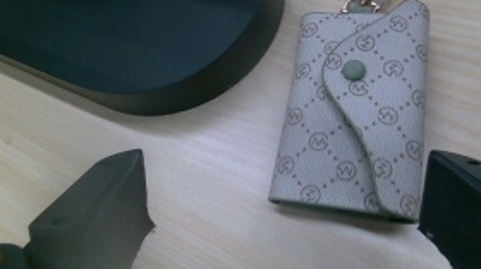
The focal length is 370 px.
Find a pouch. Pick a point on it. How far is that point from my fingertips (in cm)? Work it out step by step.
Where the fingertips would meet: pixel (279, 168), depth ≈ 11.2 cm
Pouch: pixel (358, 113), depth ≈ 16.1 cm
Forward = object depth - fingertip depth = 16.1 - 11.2 = 4.9 cm
Right of the fingertips ≈ 3.8 cm
Down from the fingertips ≈ -2.1 cm
Total distance = sqrt(forward^2 + right^2 + down^2) = sqrt(4.9^2 + 3.8^2 + (-2.1)^2) = 6.5 cm
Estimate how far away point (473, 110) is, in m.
0.178
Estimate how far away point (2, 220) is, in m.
0.216
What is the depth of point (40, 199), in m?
0.215
